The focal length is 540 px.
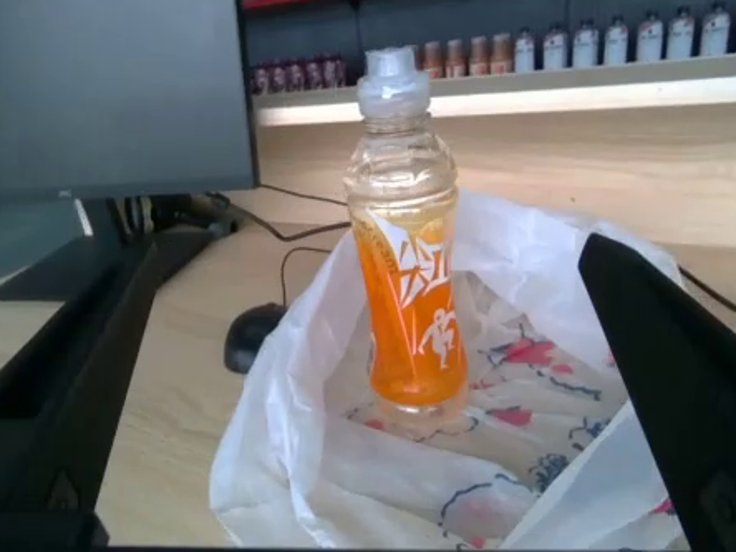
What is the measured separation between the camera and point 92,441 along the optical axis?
0.081m

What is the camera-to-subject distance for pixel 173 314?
0.575 meters

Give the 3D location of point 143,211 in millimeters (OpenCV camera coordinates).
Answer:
(-334, -96, 786)

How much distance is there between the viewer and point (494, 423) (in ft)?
1.234

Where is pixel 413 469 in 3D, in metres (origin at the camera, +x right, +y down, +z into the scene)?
(0.028, 0.120, 0.337)

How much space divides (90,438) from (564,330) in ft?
1.345

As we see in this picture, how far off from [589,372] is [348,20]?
2.007 metres

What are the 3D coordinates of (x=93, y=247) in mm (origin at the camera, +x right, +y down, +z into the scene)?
(-389, -40, 743)

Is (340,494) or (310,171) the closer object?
(340,494)

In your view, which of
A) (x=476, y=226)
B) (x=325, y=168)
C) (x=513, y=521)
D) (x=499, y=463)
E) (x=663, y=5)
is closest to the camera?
(x=513, y=521)

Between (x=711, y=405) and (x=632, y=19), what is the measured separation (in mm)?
2089

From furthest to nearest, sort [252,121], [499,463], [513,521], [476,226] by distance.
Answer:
[252,121], [476,226], [499,463], [513,521]

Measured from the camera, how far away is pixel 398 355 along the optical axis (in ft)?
1.181

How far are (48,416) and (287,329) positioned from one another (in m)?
0.302

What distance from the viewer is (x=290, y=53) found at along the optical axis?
222.1cm

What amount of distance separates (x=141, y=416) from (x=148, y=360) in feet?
0.283

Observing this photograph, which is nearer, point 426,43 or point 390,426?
point 390,426

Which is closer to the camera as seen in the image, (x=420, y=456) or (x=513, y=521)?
(x=513, y=521)

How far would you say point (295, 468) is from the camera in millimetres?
308

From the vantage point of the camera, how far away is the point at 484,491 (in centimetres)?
31.7

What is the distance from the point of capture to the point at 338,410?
38.5cm

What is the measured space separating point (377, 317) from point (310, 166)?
16.79 inches

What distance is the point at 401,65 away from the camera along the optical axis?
0.294m
